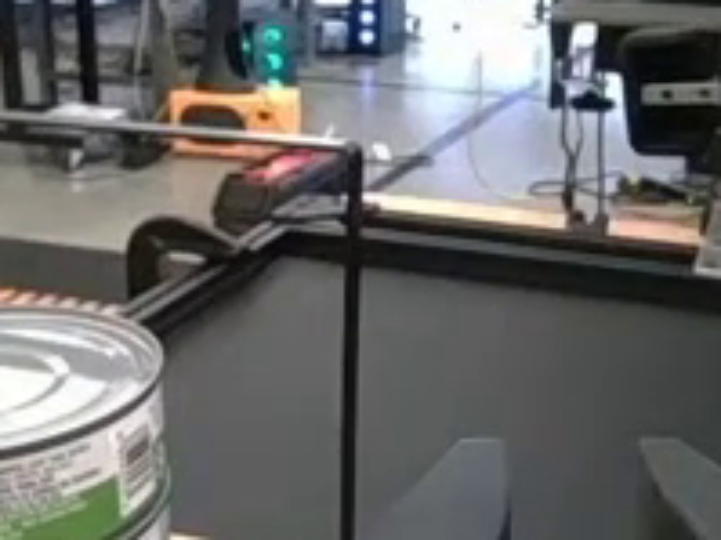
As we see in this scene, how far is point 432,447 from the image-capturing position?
547mm

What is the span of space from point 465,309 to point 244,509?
272mm

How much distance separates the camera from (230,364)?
64.4 centimetres

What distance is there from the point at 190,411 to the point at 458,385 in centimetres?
13.9

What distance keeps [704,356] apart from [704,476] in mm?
582

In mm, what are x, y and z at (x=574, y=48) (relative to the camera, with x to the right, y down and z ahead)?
(225, -230, 1219)

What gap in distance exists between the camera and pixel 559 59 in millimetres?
1201

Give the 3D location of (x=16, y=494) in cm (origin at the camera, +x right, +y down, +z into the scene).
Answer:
(-7.0, 4.6, 24.5)

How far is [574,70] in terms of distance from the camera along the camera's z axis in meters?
1.21

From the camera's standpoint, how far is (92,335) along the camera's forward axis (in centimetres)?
29.2

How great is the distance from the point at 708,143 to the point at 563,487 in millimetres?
184

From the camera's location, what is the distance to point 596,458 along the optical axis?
1.750 feet

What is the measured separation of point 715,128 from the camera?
55.9 centimetres

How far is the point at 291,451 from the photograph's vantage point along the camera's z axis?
544 millimetres

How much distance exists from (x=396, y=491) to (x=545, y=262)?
0.994ft

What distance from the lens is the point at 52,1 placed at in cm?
501.7

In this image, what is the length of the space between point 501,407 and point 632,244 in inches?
10.47

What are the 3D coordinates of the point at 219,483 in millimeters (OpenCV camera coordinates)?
(-60, 93, 514)
